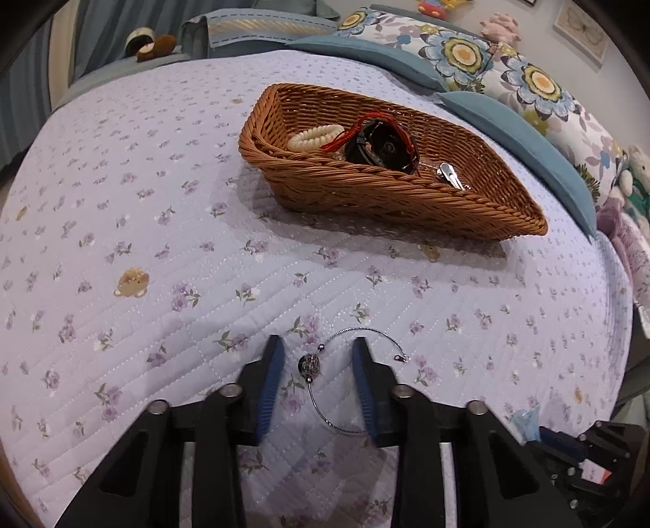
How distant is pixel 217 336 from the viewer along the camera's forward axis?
0.372 ft

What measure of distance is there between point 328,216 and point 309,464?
0.16 metres

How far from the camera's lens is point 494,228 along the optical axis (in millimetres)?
183

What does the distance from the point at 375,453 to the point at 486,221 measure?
19.0 cm

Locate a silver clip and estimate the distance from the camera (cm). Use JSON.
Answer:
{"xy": [449, 175], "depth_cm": 20.4}

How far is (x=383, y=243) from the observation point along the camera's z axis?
0.18 meters

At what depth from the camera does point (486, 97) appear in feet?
1.65

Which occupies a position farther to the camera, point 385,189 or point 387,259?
point 387,259

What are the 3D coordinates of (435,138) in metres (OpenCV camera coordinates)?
(0.151, -0.183, 0.267)

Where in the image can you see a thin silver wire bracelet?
(309, 366)

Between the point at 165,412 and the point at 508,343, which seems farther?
the point at 508,343

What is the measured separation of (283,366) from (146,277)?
9.3 cm

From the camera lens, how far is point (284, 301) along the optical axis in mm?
134

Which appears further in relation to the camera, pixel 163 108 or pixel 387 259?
pixel 163 108

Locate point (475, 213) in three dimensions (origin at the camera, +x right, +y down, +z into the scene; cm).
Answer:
(11.0, -4.6, 14.8)

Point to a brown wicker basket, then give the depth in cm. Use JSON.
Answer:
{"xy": [406, 198], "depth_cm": 14.5}

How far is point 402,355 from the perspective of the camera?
0.434ft

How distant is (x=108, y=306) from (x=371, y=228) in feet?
0.62

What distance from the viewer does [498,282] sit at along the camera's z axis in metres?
0.19

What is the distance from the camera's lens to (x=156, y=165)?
0.18 m

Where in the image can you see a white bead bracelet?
[315,136]
